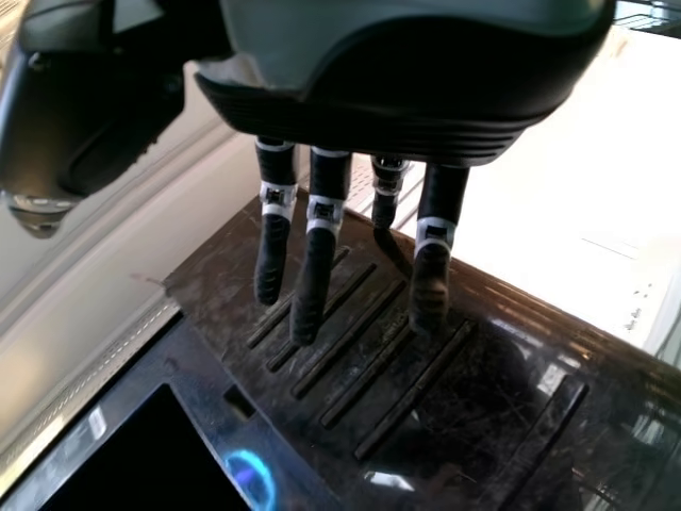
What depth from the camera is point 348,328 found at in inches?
6.47

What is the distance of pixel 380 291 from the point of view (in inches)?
6.74

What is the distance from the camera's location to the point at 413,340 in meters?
0.156

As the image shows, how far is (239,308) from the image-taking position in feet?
0.612

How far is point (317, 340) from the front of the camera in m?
0.164

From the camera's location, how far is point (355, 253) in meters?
0.185
